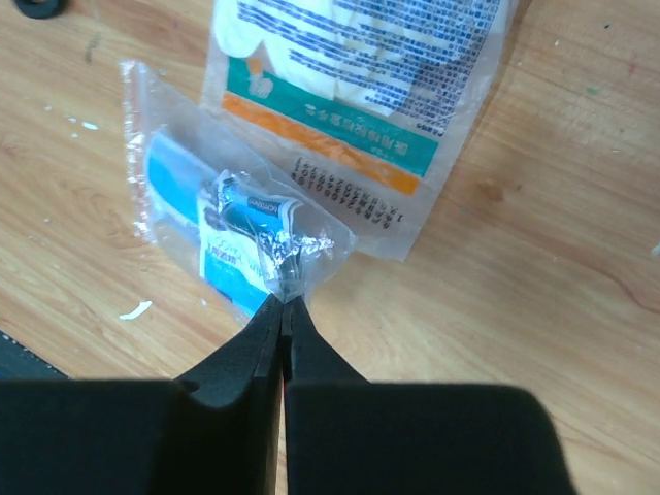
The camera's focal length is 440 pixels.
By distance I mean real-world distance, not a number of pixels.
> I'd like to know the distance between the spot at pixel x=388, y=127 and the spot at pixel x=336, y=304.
Approx. 8.1 cm.
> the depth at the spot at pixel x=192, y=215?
Approx. 17.2 cm.
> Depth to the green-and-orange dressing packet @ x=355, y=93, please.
Approx. 14.4 cm.
